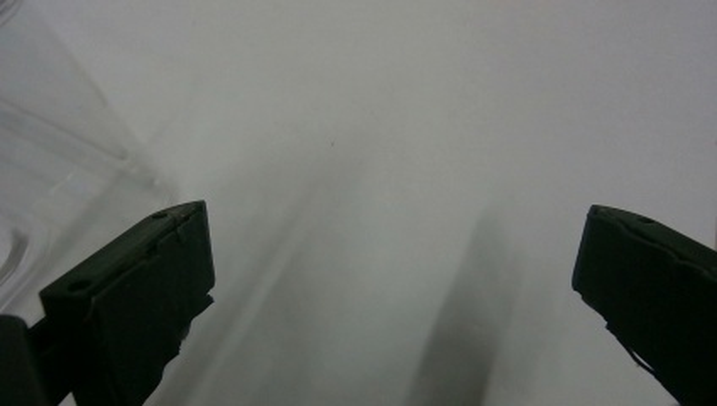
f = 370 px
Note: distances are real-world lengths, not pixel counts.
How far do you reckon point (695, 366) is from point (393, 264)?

8.0 cm

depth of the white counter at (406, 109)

15.7 cm

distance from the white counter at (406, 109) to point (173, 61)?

10.3 cm

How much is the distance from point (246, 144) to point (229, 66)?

4.1 cm

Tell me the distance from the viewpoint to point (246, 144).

14.3 cm

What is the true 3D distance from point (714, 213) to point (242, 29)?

21.8 cm

